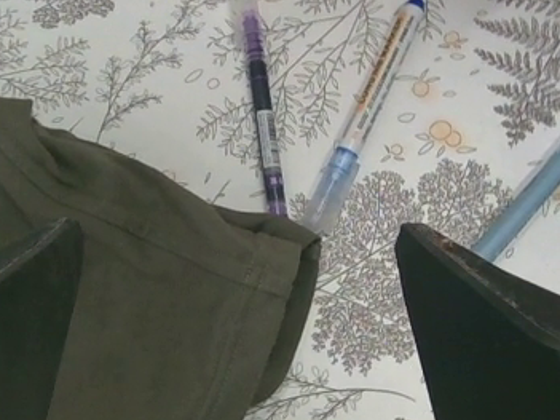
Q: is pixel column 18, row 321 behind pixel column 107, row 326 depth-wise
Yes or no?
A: No
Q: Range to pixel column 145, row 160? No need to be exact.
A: 32 centimetres
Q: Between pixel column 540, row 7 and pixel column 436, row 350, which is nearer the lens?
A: Pixel column 436, row 350
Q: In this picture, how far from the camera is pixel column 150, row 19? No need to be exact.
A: 33 centimetres
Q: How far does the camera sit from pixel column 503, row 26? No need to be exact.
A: 33 centimetres
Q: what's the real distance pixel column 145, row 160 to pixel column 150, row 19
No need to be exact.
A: 8 centimetres
